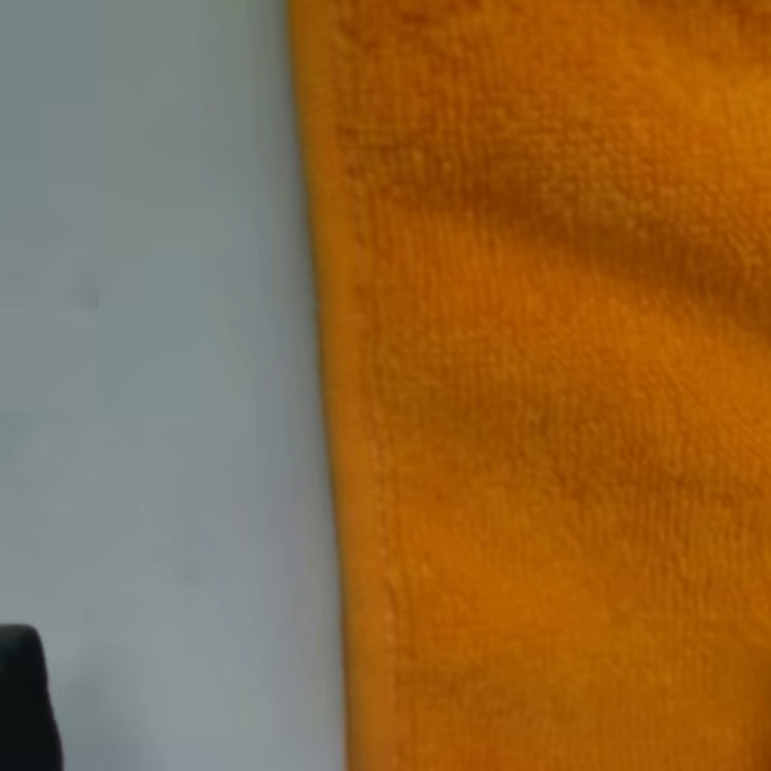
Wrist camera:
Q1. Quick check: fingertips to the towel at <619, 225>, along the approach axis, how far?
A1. about 0.019 meters

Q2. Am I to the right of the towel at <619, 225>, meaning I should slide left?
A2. no

